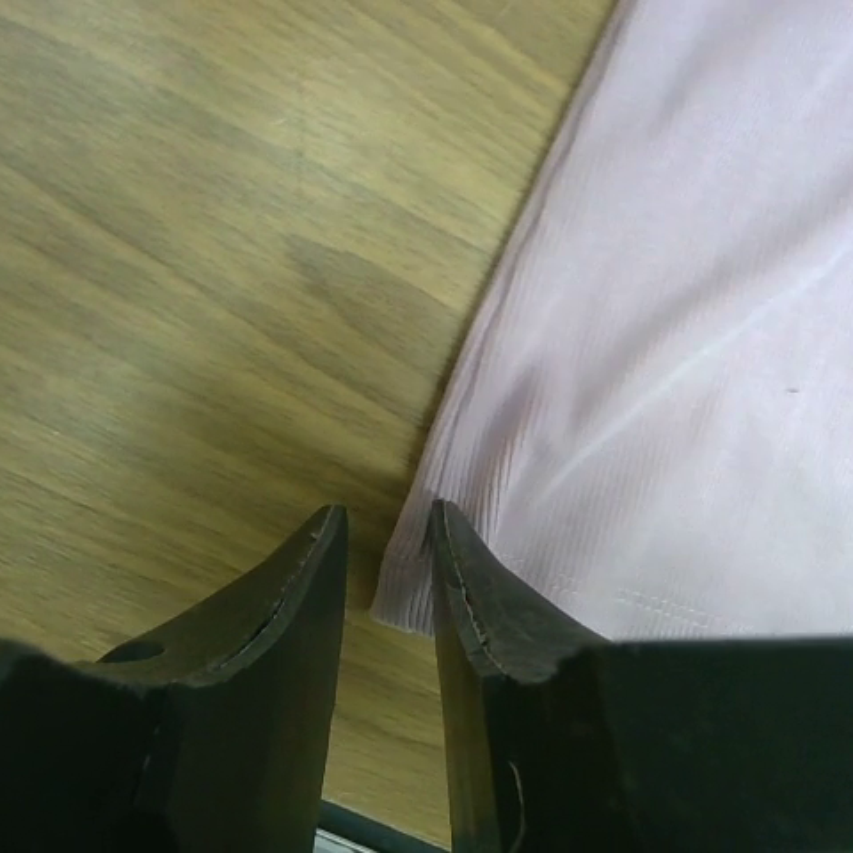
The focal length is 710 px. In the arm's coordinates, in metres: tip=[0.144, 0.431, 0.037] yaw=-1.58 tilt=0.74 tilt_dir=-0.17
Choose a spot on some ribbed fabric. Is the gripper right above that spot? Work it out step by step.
Ribbed fabric: pixel (706, 425)
Going straight down, the gripper lands at: (383, 511)
Error right in the picture: about 0.076 m
Error up in the picture: about 0.017 m
Picture right, in the arm's axes = (cos(yaw), sin(yaw)) = (cos(-1.58), sin(-1.58)) = (-0.009, -1.000)
Picture up, in the arm's axes = (-sin(yaw), cos(yaw)) = (1.000, -0.009)
Move = error right * picture right + error up * picture up = 0.076 * (-0.009, -1.000) + 0.017 * (1.000, -0.009) = (0.016, -0.076) m
Target = tip + move = (0.144, 0.431) + (0.016, -0.076) = (0.160, 0.355) m
Length of the move = sqrt(0.016^2 + (-0.076)^2) = 0.078 m
Lined up (within 0.02 m)? 0.078 >= 0.02, so no
